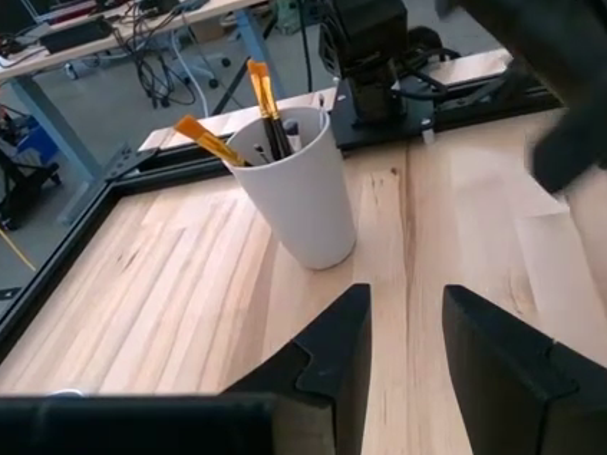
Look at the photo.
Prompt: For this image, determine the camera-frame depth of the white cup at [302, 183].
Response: ~34.3 cm.

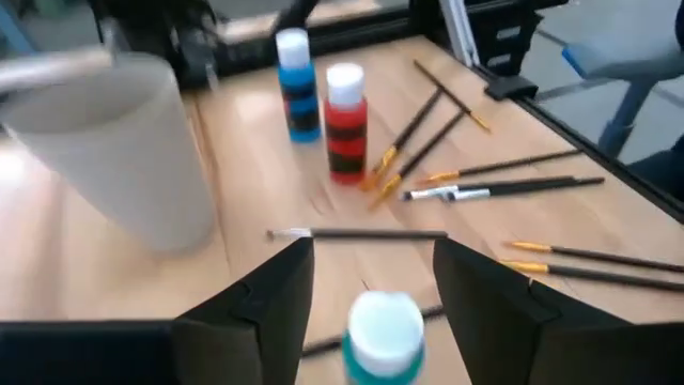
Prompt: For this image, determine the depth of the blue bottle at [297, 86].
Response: ~30.4 cm.

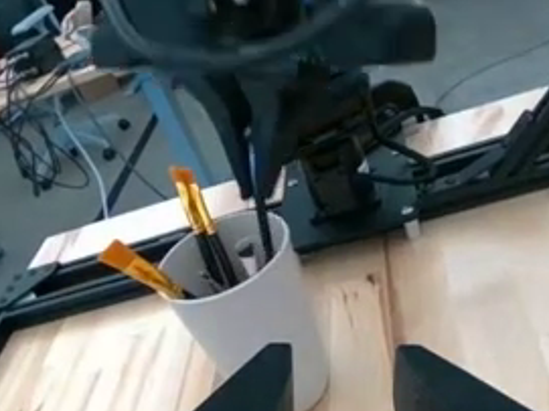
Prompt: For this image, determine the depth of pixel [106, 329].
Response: ~59.9 cm.

